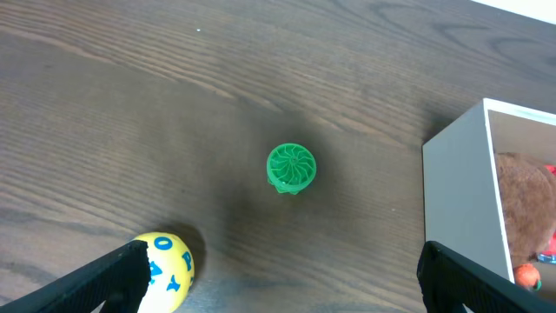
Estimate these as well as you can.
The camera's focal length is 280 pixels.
<question>Panning which way, left or right, would be sensible if you want the yellow ball centred in the shot?</question>
<answer>left</answer>
<question>If each object's y is its pixel distance from the top edge of the image, which is nearer zero, the yellow ball or the green round toy seen at x=290, y=162?</question>
<answer>the green round toy</answer>
<question>Looking through the camera, which side of the green round toy seen at x=290, y=162 does the yellow ball sit on, right or left?</question>
<answer>left</answer>
<question>If a sheet were pulled sideways across the picture so it covered the green round toy seen at x=290, y=162 before the brown toy seen at x=526, y=179, which side would it come from, left or right?</question>
<answer>left</answer>
<question>Sliding a ruler held flat across the picture from its bottom edge upward, which of the yellow ball or the brown toy seen at x=526, y=179 does the ruler reach first?</question>
<answer>the yellow ball</answer>
